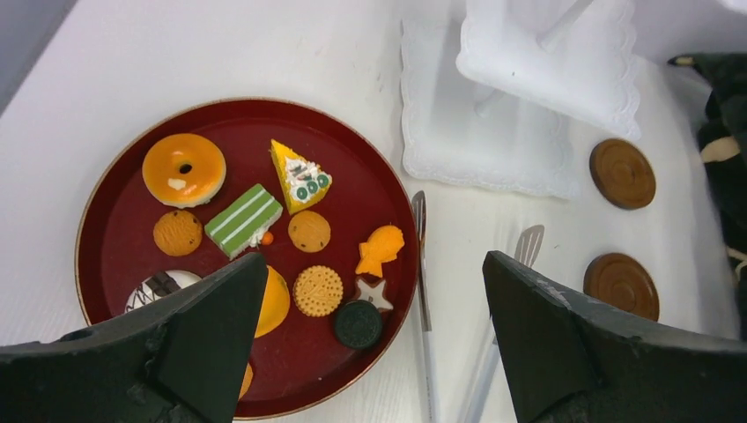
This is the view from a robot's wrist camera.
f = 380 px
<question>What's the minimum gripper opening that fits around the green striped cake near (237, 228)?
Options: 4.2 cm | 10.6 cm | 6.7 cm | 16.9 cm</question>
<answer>4.2 cm</answer>
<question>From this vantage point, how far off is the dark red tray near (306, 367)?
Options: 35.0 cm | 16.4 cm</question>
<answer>35.0 cm</answer>
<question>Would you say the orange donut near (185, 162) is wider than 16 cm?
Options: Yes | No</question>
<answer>No</answer>
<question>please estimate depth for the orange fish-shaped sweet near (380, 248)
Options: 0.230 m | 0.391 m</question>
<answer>0.391 m</answer>
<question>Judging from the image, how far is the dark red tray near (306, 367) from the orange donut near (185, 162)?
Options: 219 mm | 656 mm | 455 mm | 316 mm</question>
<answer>219 mm</answer>
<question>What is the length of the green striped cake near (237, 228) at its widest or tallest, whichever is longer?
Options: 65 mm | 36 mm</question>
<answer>65 mm</answer>
